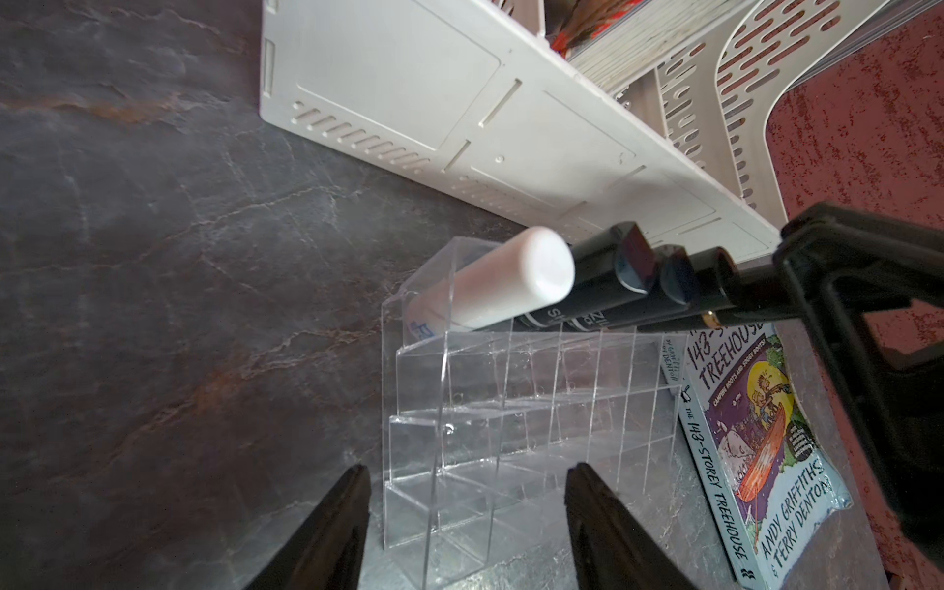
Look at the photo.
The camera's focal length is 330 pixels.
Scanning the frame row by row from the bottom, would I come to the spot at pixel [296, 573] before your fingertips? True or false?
true
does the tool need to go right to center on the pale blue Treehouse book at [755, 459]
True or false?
true
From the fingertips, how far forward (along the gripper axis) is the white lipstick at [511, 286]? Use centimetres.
approx. 1 cm
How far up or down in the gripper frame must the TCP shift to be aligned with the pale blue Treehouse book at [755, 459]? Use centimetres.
14 cm down
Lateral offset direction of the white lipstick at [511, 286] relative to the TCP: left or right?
right
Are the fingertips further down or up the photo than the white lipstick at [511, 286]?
down
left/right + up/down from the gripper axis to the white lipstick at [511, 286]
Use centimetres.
1 cm right, 5 cm up
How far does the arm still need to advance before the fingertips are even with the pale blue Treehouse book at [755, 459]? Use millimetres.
approx. 117 mm
